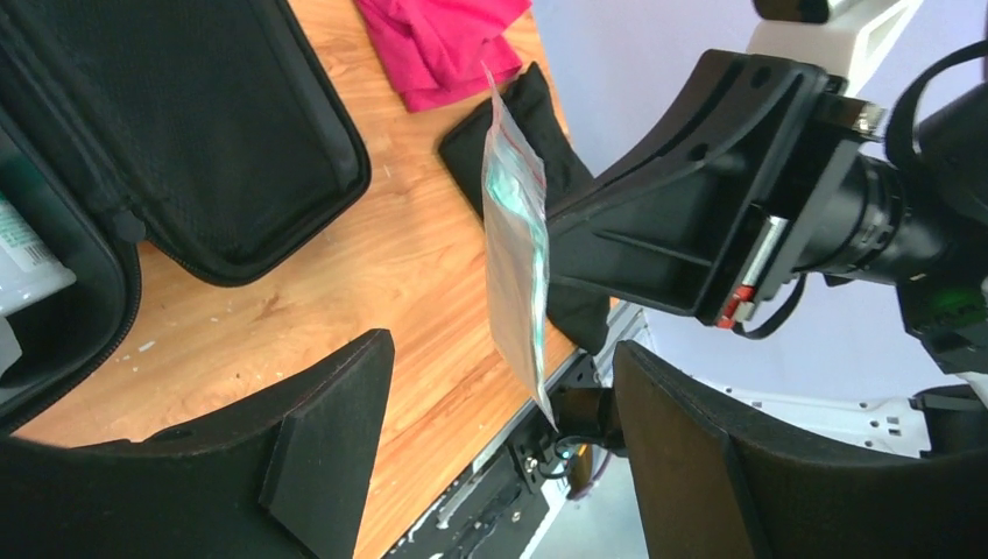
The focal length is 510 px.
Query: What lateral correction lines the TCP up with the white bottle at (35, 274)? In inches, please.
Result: left 7.5 inches
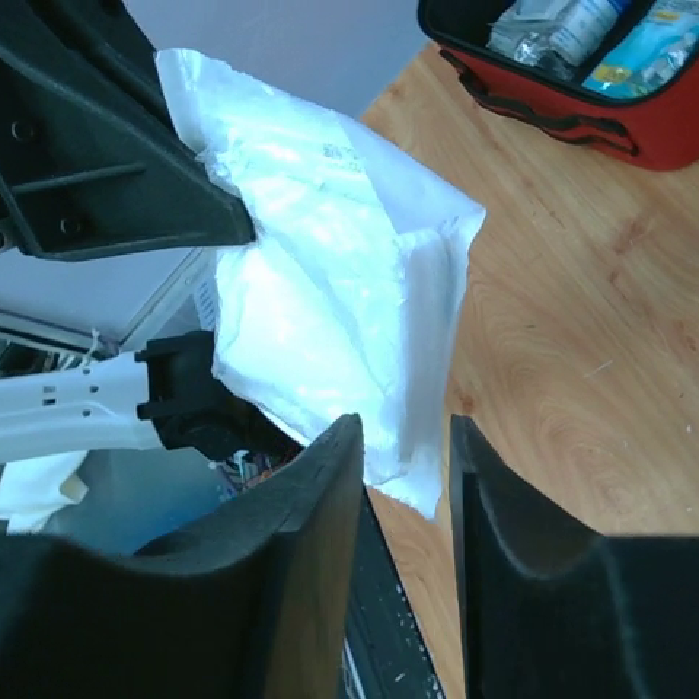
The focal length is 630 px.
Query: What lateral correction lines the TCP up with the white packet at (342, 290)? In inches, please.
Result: left 0.6 inches
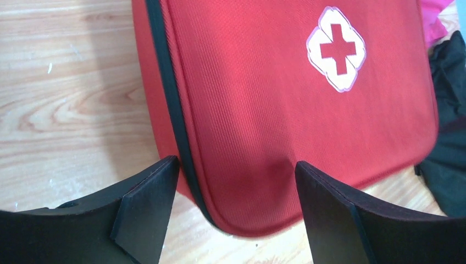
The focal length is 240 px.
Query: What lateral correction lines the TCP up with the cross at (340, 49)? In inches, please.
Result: right 3.0 inches
